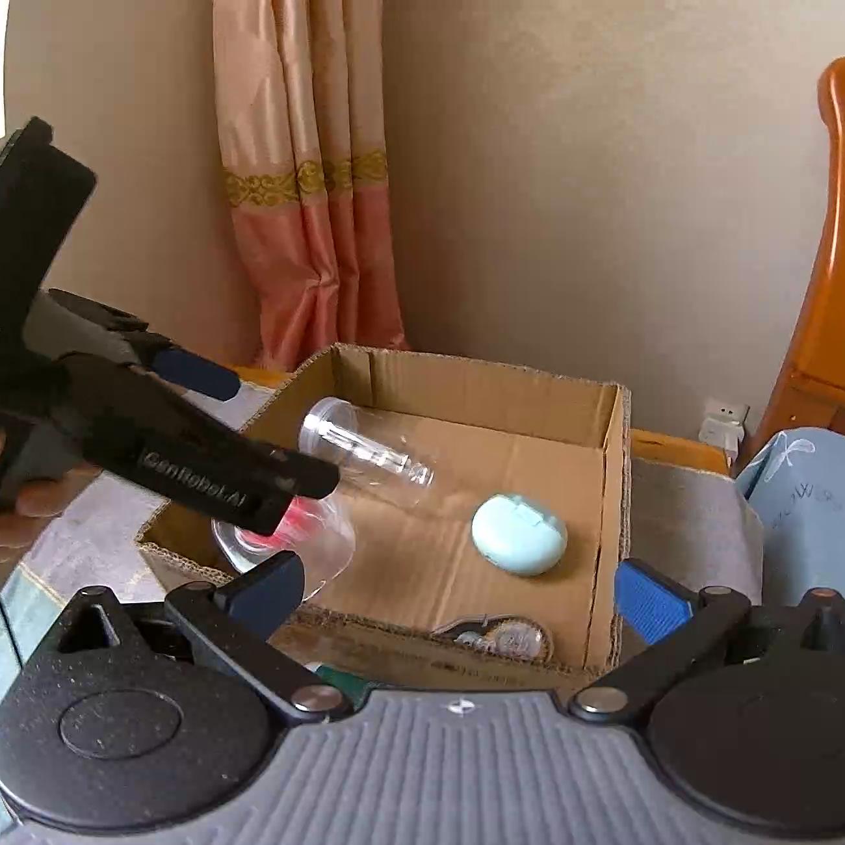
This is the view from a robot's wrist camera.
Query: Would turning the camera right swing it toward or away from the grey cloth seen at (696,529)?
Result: Toward.
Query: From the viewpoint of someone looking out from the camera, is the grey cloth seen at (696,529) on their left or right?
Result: Right.
